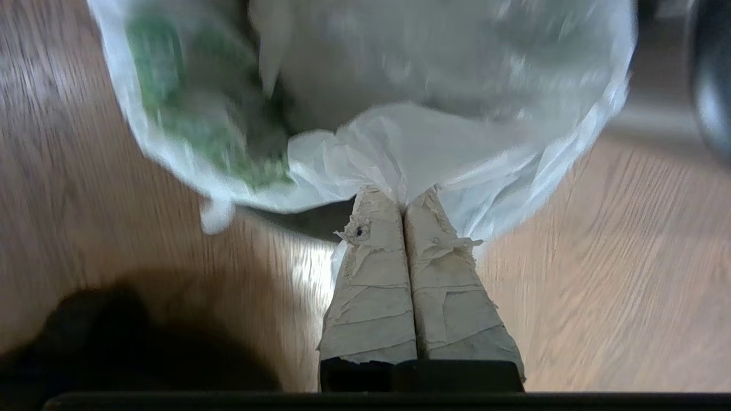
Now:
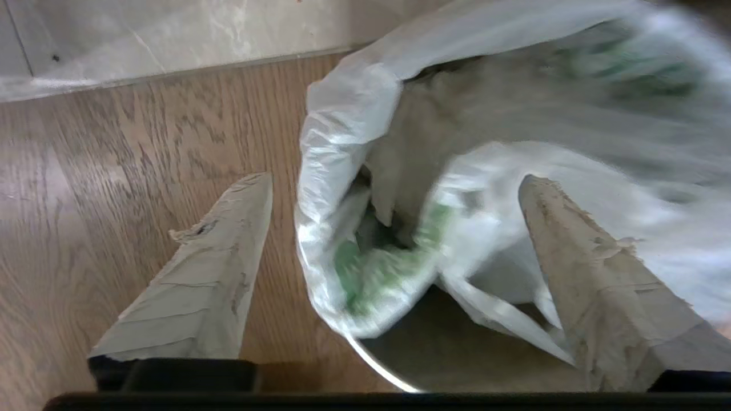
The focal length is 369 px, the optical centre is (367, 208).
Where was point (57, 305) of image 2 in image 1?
out of view
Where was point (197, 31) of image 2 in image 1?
out of view
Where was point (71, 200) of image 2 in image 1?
out of view
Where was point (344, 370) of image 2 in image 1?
[241, 283]
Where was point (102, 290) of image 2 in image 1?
out of view
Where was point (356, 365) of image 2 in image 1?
[254, 278]
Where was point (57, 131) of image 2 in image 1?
out of view
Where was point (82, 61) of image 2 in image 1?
out of view
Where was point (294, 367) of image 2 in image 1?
[188, 275]
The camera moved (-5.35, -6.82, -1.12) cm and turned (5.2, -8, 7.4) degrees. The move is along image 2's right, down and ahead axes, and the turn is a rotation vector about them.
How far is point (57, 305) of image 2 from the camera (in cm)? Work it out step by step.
Match in image 1: out of view, so can't triangulate
Estimated depth: about 53.6 cm
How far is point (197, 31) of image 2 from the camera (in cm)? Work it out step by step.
Match in image 1: out of view, so can't triangulate
Estimated depth: about 41.8 cm
